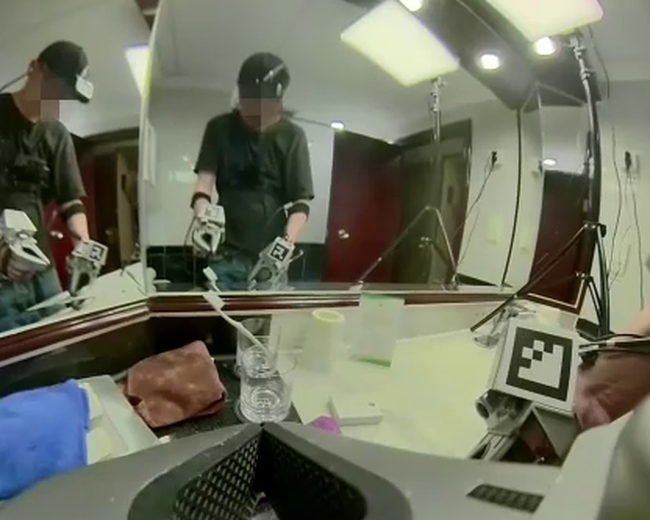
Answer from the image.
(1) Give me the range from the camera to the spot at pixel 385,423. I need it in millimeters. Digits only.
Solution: 308
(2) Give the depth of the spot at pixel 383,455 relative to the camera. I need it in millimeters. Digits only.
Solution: 68
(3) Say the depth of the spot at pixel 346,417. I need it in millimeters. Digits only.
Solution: 292
